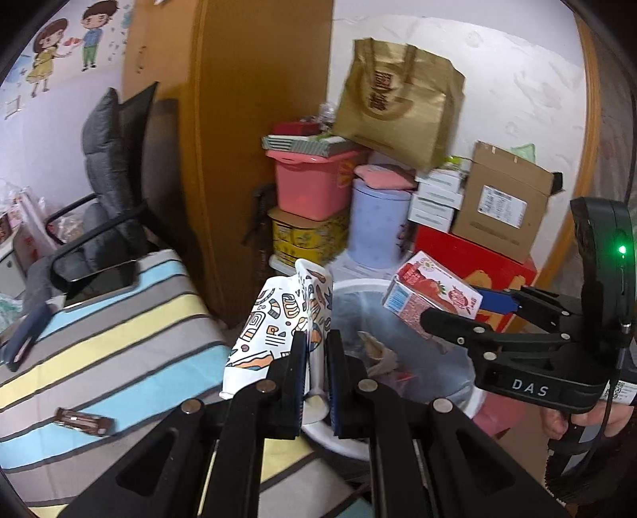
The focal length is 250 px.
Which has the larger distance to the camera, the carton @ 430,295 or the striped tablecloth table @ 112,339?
striped tablecloth table

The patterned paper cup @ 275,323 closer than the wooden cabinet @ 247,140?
Yes.

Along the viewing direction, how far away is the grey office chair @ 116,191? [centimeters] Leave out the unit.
36.7

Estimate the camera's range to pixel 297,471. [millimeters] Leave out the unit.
146

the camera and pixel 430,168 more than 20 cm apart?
Yes.

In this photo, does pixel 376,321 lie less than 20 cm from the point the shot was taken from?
No.

